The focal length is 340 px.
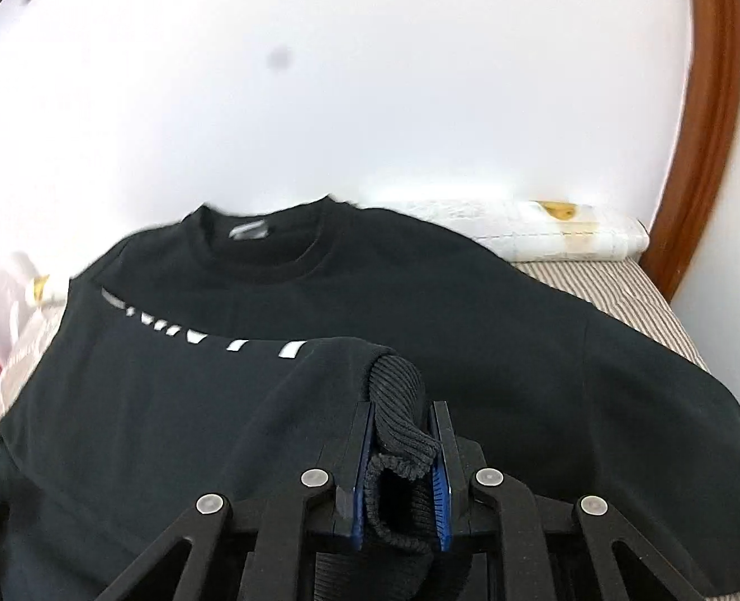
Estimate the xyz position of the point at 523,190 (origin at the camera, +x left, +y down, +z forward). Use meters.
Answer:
(-0.164, -0.123, 0.338)

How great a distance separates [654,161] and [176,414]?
551 mm

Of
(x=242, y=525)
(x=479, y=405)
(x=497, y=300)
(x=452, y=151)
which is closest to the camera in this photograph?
(x=242, y=525)

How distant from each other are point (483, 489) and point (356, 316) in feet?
0.642

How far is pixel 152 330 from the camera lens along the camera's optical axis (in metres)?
0.248

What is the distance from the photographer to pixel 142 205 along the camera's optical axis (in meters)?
0.347

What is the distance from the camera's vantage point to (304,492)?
69 millimetres

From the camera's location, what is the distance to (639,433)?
0.516 feet

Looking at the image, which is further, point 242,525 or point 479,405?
point 479,405

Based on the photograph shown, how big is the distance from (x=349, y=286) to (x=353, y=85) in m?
0.202

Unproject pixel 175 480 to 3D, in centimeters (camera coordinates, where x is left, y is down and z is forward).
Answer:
(11.0, 9.6, 15.0)

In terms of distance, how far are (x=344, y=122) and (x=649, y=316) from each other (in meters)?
0.352

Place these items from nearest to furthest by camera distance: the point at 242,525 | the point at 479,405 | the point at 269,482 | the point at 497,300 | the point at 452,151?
1. the point at 242,525
2. the point at 269,482
3. the point at 479,405
4. the point at 497,300
5. the point at 452,151

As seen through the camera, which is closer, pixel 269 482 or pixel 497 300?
pixel 269 482

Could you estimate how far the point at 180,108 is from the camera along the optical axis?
0.975ft

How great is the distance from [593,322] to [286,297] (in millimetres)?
245

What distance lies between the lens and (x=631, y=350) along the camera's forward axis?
19.9 centimetres

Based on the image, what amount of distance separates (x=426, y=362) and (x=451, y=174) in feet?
0.703

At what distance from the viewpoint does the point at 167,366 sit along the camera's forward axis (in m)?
0.215

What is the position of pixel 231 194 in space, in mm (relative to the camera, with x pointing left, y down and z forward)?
(155, -119, 351)

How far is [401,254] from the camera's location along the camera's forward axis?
0.301 metres

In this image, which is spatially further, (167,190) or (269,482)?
(167,190)

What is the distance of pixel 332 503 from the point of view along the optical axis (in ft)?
0.228
